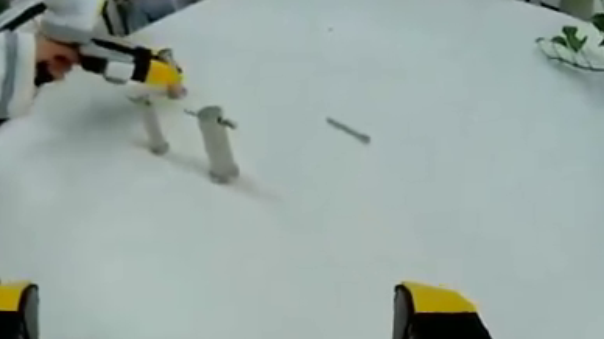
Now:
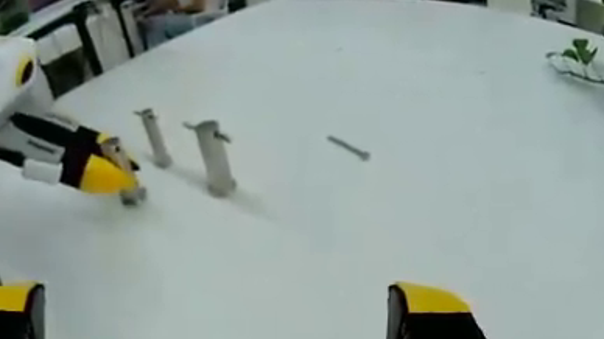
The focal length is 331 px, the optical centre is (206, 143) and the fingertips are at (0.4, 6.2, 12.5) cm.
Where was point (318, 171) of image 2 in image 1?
[318, 155]
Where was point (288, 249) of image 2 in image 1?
[294, 236]
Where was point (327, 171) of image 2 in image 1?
[326, 154]
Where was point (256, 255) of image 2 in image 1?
[263, 243]
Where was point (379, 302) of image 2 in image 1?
[382, 299]
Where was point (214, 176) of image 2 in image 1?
[216, 162]
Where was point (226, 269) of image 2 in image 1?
[234, 258]
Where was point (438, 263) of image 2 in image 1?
[436, 251]
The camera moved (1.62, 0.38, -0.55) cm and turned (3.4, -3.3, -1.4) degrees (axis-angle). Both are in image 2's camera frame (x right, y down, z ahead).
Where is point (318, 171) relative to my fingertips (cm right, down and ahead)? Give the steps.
Same point in image 1: (318, 155)
Lens distortion: small
Without the rotation = (318, 155) rotated by (-3.4, 3.3, 1.4) degrees = (340, 178)
Shift in x = 340 − 318 = 22 px
Pixels from centre = 340 − 206 = 134 px
Depth = (focal length × move right − pixels from centre × move ahead) ÷ shift = (331 × 1.62 − 134 × (-0.55)) ÷ 22 = (536.22 − (-73.7)) ÷ 22 = 609.92 ÷ 22 = 27.7 cm
Right of the camera ≈ 9.8 cm
Down from the camera ≈ 2.4 cm
Offset = (right, down, depth) − fingertips = (9.8, 2.4, 27.7) − (0.4, 6.2, 12.5) = (9.4, -3.8, 15.2) cm
Is that point where the fingertips would close? no
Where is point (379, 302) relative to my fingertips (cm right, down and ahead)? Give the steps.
Same point in image 1: (382, 299)
Lens distortion: too large to triangulate
Depth ≈ 16.0 cm
Right of the camera ≈ 10.2 cm
Down from the camera ≈ 9.4 cm
Offset = (right, down, depth) − fingertips = (10.2, 9.4, 16.0) − (0.4, 6.2, 12.5) = (9.8, 3.2, 3.5) cm
Is that point where the fingertips would close? no
